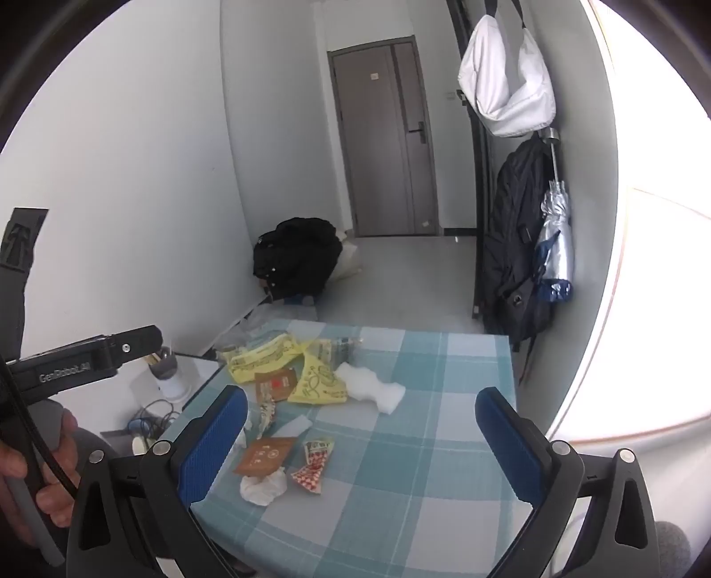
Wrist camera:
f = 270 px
<question>Find the depth of the blue checked cloth seen at column 445, row 383. Measure in centimetres. Number only.</question>
<answer>33.5</answer>
<question>Measure the straight-line distance from the yellow plastic bag seen at column 311, row 377 to the blue checked cloth seen at column 445, row 383. Measure in centimetres. Number only.</question>
<answer>17.6</answer>
<question>How far does the camera sit from the red checked wrapper seen at column 313, row 462, in centimetres? Number only.</question>
<answer>25.8</answer>
<question>Where along the depth axis is the yellow plastic bag seen at column 311, row 377, counting from the camera, in centimetres? Number only.</question>
<answer>35.0</answer>
